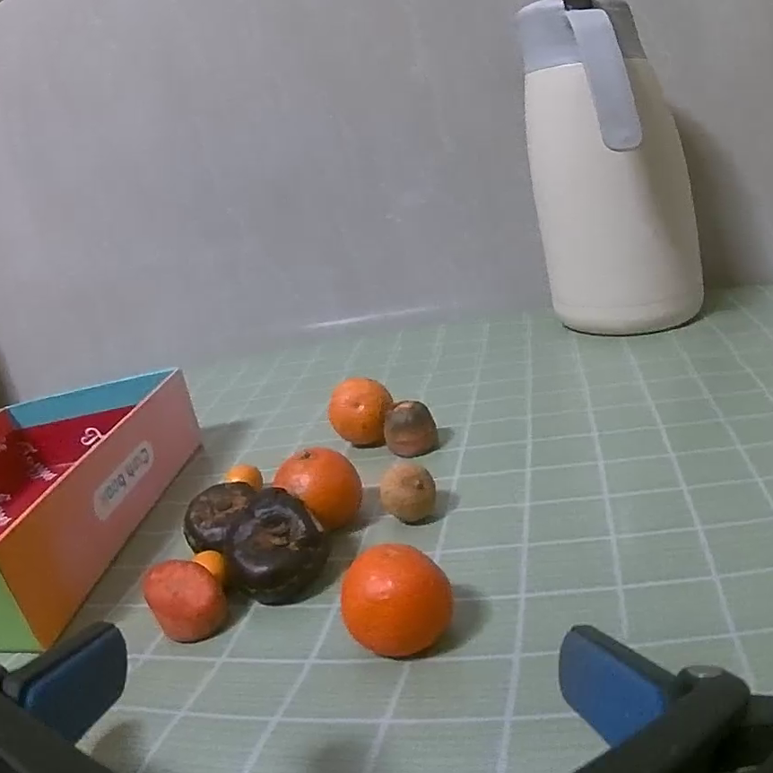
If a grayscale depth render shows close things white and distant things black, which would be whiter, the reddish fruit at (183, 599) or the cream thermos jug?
The reddish fruit
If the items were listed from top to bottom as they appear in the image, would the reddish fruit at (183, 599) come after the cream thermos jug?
Yes
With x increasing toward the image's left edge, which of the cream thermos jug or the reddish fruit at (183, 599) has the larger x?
The reddish fruit
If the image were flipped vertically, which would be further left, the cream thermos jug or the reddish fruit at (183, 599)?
The reddish fruit
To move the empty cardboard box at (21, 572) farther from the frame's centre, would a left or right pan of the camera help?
Right
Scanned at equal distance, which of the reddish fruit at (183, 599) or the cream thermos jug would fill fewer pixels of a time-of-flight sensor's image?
The reddish fruit
